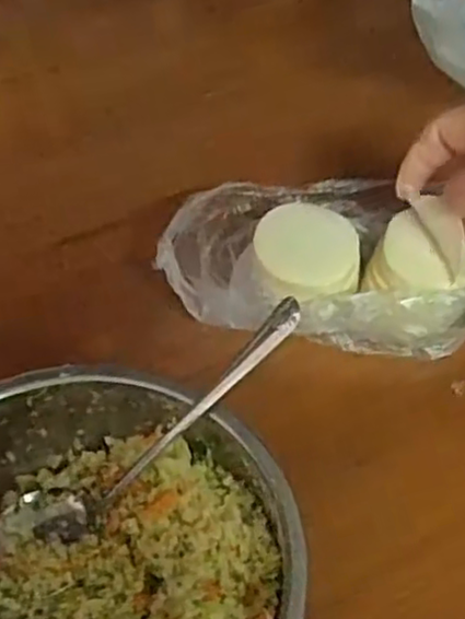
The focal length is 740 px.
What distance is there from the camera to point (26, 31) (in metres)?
0.875

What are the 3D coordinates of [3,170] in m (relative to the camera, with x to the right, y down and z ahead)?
(-0.266, -0.160, 0.938)

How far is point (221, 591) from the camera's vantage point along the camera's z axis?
0.964 feet

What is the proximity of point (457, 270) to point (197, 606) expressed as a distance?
0.233 meters

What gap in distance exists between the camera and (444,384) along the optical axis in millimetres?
418

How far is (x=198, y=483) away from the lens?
32.7 cm

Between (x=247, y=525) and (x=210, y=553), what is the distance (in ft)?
0.067

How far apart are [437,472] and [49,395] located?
205 millimetres

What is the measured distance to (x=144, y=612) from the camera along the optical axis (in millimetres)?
306

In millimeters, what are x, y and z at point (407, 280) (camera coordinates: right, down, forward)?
(98, -15, 411)

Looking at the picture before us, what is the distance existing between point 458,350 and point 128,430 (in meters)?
0.196

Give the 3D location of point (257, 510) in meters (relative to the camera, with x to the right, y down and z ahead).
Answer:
(0.011, 0.090, 0.323)

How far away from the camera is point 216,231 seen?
18.73 inches

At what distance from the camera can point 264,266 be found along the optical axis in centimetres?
42.8

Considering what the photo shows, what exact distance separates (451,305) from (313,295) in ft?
0.258

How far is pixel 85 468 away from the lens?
362 mm

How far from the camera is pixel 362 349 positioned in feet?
1.409

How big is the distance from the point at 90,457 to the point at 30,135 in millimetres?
642
